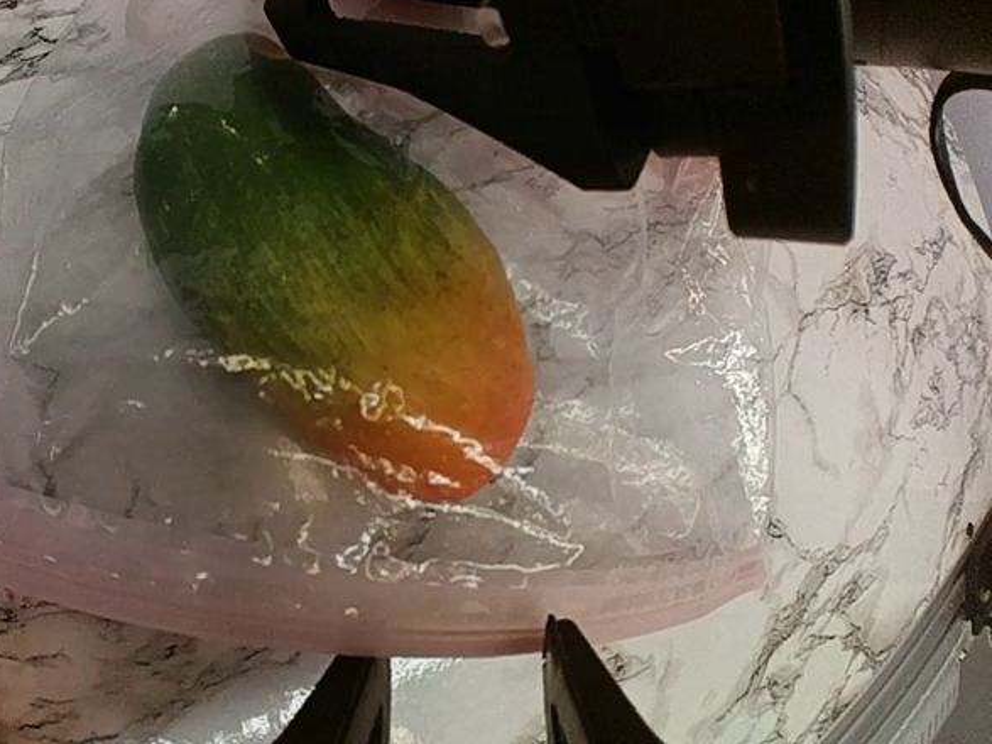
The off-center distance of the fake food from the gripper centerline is 2.4 cm left.
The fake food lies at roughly 10.2 cm from the camera.
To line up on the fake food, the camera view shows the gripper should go up.
